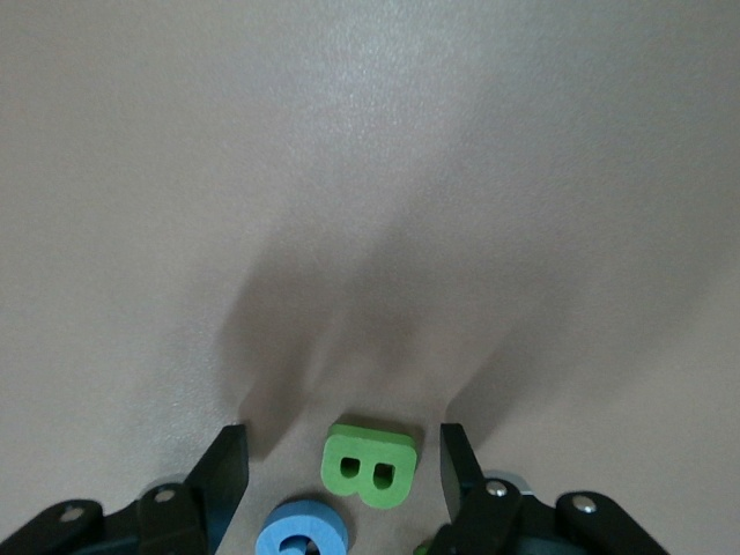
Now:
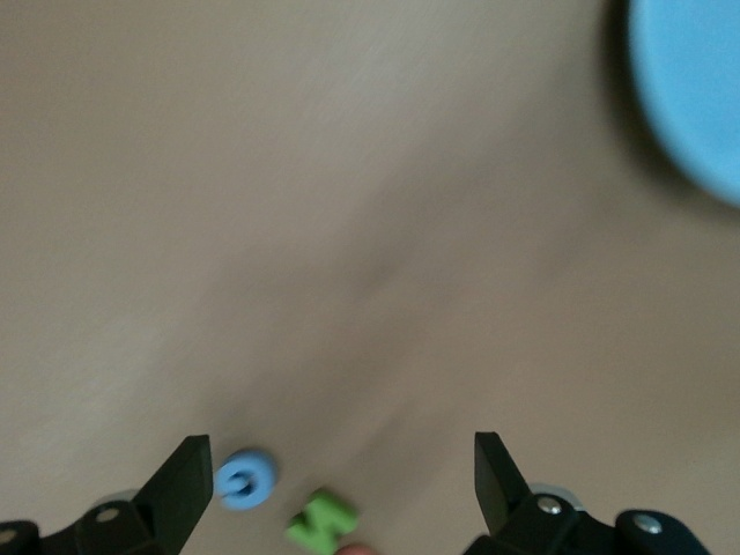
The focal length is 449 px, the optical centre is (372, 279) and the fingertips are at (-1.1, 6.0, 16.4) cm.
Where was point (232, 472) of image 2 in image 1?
[285, 535]
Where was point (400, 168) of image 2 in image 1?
out of view
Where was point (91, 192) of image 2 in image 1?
out of view
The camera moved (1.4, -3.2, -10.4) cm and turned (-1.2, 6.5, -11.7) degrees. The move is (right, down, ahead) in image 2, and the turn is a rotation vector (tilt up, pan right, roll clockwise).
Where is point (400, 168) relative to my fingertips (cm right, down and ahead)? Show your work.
Match in image 1: out of view, so can't triangulate
Depth ≈ 23.6 cm
Right of the camera = (x - centre x) · depth / focal length = (400 - 372) · 23.6 / 449 = 1.5 cm
Down from the camera = (y - centre y) · depth / focal length = (168 - 279) · 23.6 / 449 = -5.8 cm
From the fingertips = (right, down, depth) - fingertips = (1.5, -5.8, 23.6) - (-1.1, 6.0, 16.4) = (2.6, -11.8, 7.2) cm
If I closed now, would that point be between the fingertips? no
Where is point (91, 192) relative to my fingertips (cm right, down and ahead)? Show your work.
Match in image 1: out of view, so can't triangulate
Depth ≈ 22.9 cm
Right of the camera ≈ -14.5 cm
Down from the camera ≈ -4.5 cm
From the fingertips = (right, down, depth) - fingertips = (-14.5, -4.5, 22.9) - (-1.1, 6.0, 16.4) = (-13.4, -10.5, 6.5) cm
If I closed now, would that point be between the fingertips? no
